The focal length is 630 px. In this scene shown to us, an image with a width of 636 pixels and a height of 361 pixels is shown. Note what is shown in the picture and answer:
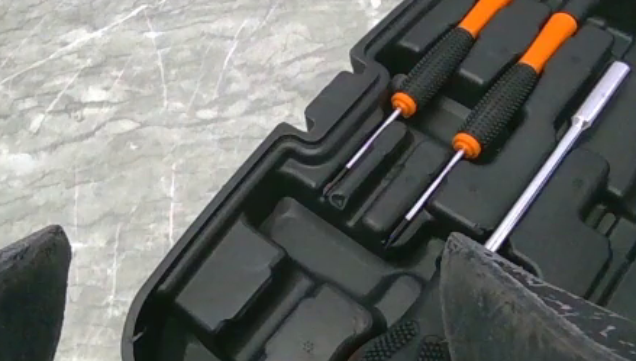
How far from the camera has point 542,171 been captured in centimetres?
22.6

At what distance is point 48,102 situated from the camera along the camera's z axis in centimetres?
29.2

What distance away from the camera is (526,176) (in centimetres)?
22.7

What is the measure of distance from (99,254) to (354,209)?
0.348 ft

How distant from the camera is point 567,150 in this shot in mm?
232

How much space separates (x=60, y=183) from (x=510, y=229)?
18.7 cm

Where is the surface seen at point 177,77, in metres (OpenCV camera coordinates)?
(-0.067, -0.049, 0.294)

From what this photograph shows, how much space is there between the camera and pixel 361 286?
21.9 centimetres

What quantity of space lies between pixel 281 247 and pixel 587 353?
15.3 centimetres

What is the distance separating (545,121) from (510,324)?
0.488ft

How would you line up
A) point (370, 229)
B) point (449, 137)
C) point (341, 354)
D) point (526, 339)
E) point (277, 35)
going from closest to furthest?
point (526, 339) < point (341, 354) < point (370, 229) < point (449, 137) < point (277, 35)

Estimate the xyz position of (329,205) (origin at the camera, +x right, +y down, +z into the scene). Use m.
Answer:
(0.004, 0.009, 0.229)

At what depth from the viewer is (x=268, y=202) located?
0.764ft

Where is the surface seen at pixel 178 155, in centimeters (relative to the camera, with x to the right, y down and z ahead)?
(-6.1, -1.1, 27.1)

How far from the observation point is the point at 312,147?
0.762ft

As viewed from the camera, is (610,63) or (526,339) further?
(610,63)

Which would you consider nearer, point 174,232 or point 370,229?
point 370,229

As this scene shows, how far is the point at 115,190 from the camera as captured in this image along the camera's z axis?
265mm

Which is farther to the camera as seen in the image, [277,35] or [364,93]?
[277,35]

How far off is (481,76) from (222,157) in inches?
4.41

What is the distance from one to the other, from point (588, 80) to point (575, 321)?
0.177m

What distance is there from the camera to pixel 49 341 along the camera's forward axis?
5.21 inches

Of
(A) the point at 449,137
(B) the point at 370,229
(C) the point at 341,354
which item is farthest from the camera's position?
(A) the point at 449,137
